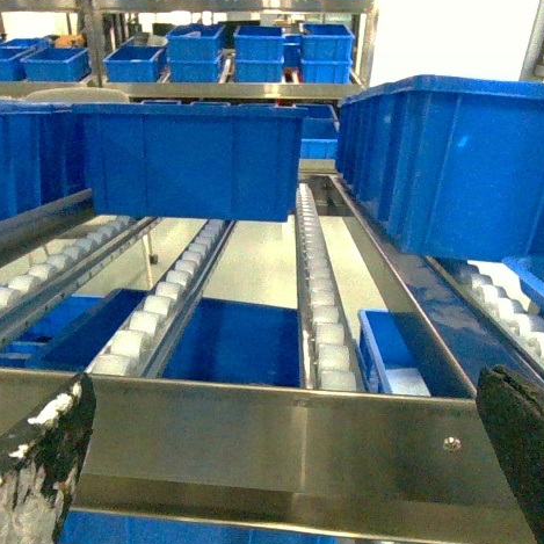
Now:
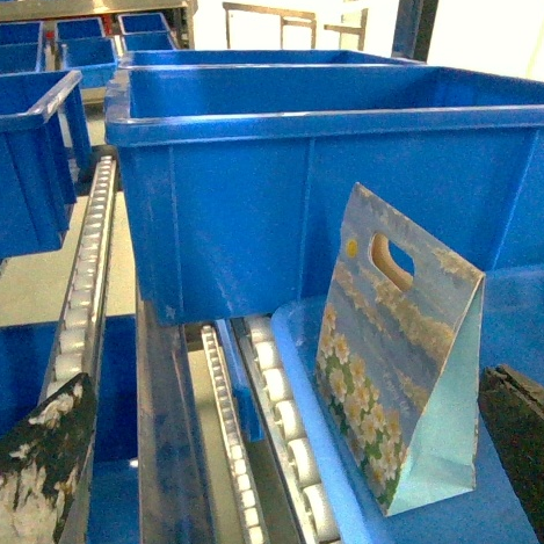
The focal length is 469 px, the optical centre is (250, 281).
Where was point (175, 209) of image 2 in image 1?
[447, 149]
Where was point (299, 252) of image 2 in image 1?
[536, 208]
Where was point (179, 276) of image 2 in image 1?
[431, 210]
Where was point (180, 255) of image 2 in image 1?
[438, 191]
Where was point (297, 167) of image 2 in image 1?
out of view
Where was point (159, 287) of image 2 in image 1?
[413, 216]
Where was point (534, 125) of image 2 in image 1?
out of view
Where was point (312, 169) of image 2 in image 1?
out of view
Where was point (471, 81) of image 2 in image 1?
out of view
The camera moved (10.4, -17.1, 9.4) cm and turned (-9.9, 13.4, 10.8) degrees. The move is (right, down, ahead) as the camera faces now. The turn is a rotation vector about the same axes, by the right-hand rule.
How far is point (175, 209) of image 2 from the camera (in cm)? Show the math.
In image 1: (447, 149)
Lens distortion: small
With the camera's turn undone = (447, 149) rotated by (9.9, -13.4, -10.8) degrees = (302, 42)
Parallax in y = 42 - 209 = -167 px
Pixels from centre = 42 - 281 = -239 px
Depth = (focal length * move down - pixels from centre * move ahead) / parallax = (469 * (-17.1) - (-239) * 9.4) / (-167) = (-8019.9 - (-2246.6)) / (-167) = -5773.3 / (-167) = 34.6 cm
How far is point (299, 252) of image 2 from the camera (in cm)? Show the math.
In image 1: (536, 208)
Lens distortion: small
With the camera's turn undone = (536, 208) rotated by (9.9, -13.4, -10.8) degrees = (388, 94)
Parallax in y = 94 - 252 = -158 px
Pixels from centre = 94 - 281 = -187 px
Depth = (focal length * move down - pixels from centre * move ahead) / parallax = (469 * (-17.1) - (-187) * 9.4) / (-158) = (-8019.9 - (-1757.8)) / (-158) = -6262.1 / (-158) = 39.6 cm
